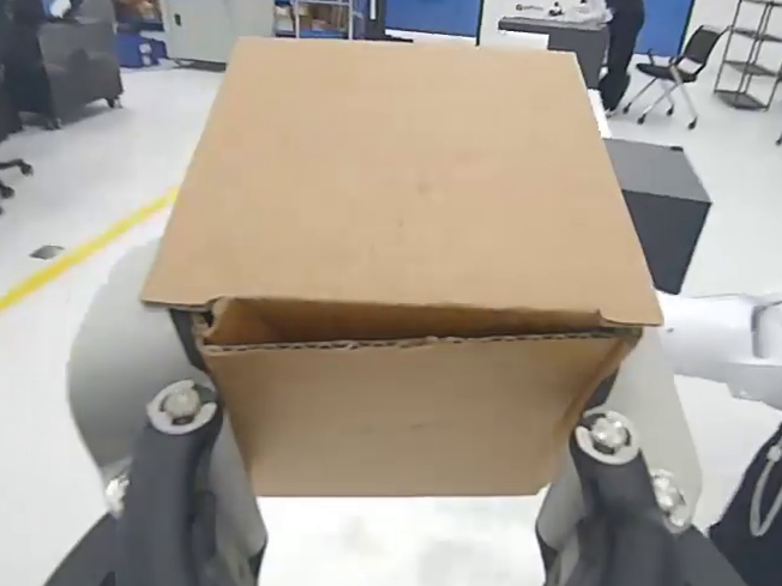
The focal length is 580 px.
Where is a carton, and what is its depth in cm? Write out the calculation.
Pixel: (397, 204)
Endpoints: (150, 268), (647, 268)
Span in pixels = 647 - 150 = 497 px
Physical span ~ 8.5 cm
Distance from the camera = focal length * physical span / span in pixels = 580 * 8.5 / 497 = 9.9 cm
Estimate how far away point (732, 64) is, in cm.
551.7
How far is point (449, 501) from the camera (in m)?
0.740
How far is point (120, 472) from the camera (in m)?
0.087
